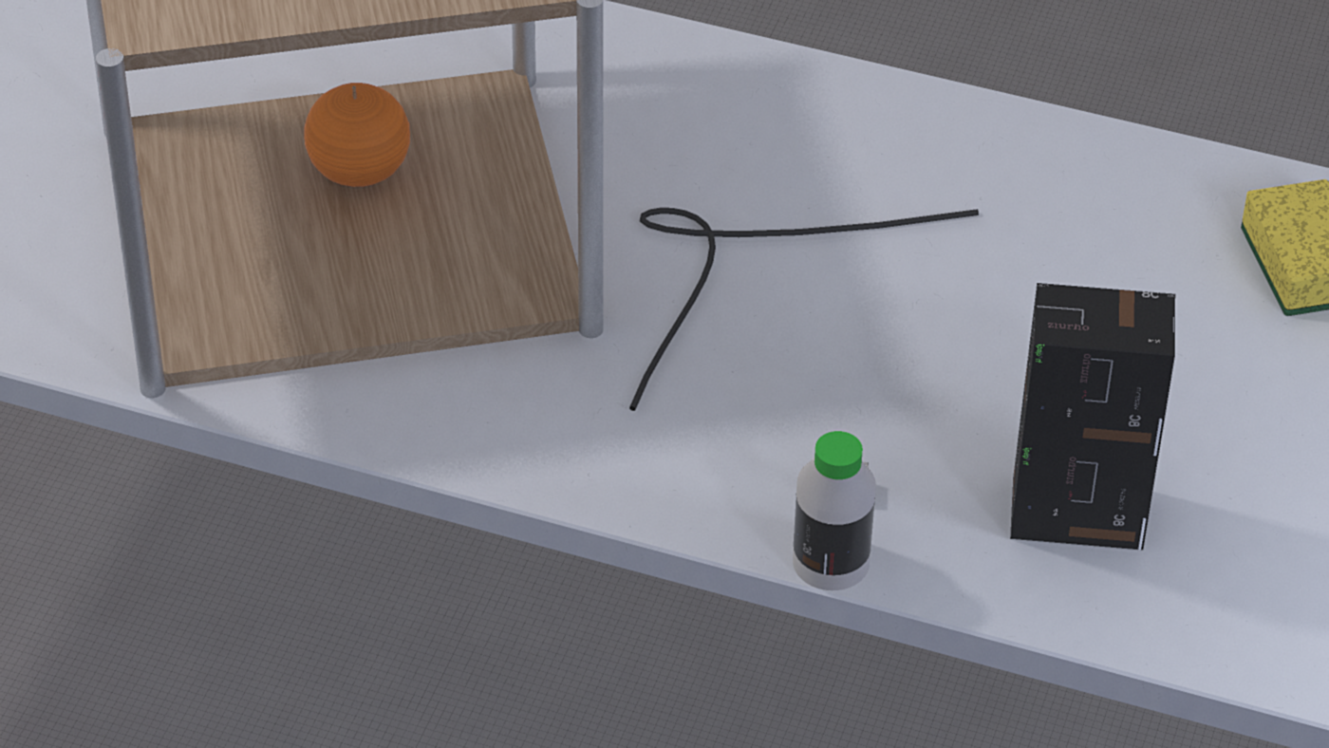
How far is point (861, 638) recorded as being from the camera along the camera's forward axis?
10.840 ft

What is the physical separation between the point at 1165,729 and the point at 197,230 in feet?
3.77

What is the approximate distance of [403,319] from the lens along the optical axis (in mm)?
2447

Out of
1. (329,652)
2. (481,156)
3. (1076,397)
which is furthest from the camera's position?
(329,652)

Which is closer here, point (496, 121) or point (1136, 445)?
point (1136, 445)

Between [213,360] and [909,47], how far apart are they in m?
1.62

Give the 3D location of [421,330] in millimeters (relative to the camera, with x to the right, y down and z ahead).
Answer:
(-167, -30, 2440)

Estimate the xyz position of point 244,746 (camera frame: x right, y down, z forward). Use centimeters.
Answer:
(-37.8, 33.5, 320.7)

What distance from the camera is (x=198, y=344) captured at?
242.8cm

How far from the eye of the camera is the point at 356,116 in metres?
2.49

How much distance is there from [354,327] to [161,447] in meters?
1.06

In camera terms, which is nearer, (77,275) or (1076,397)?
(1076,397)

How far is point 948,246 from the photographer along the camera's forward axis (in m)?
2.52

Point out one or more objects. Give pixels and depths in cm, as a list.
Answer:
- bottle (833, 514): 224.5 cm

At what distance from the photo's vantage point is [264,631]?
10.830 ft

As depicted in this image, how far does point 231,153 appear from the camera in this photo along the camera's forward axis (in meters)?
2.56

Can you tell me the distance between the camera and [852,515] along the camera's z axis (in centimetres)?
224.9

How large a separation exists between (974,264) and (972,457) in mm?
186
